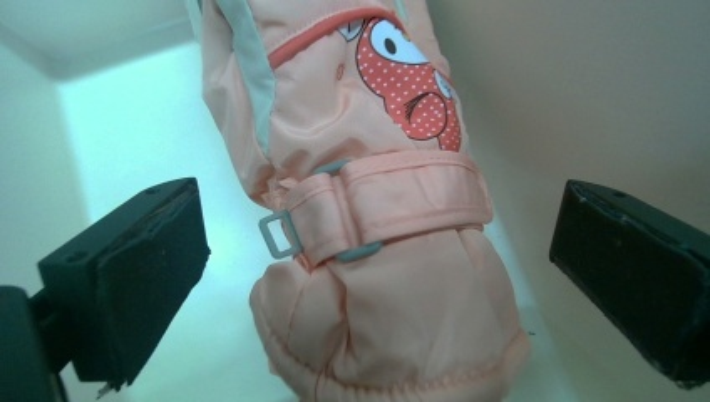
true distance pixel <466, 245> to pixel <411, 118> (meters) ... 0.040
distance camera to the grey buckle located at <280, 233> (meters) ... 0.104
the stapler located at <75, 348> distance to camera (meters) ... Stapler not visible.
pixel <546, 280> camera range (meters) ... 0.180
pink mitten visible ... Yes.
